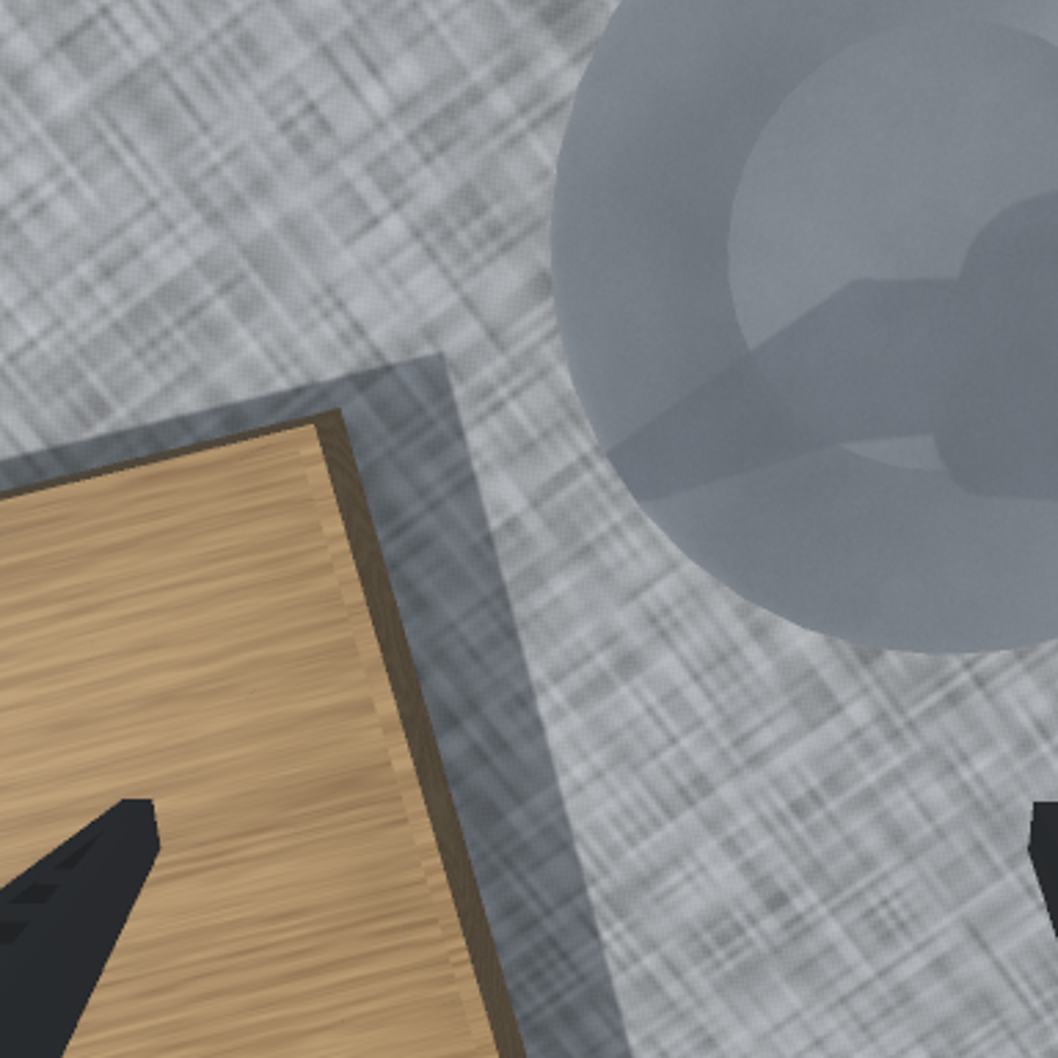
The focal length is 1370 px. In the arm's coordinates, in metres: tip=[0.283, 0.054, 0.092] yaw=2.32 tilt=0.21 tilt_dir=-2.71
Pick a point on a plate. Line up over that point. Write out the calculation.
Plate: at (960, 293)
Spot straight below the gripper: (587, 619)
Gap right in the image ≈ 0.070 m
Gap up in the image ≈ 0.062 m
Image right, in the arm's axes = (cos(yaw), sin(yaw)) = (cos(2.32), sin(2.32)) = (-0.681, 0.732)
Image up, in the arm's axes = (-sin(yaw), cos(yaw)) = (-0.732, -0.681)
Move = gap right × image right + gap up × image up = 0.070 × (-0.681, 0.732) + 0.062 × (-0.732, -0.681) = (-0.093, 0.009) m
New position = tip + move = (0.283, 0.054) + (-0.093, 0.009) = (0.190, 0.063) m
Distance to move = √((-0.093)² + 0.009²) = 0.093 m
Lined up to begin with (within 0.02 m)? 0.093 ≥ 0.02, so no
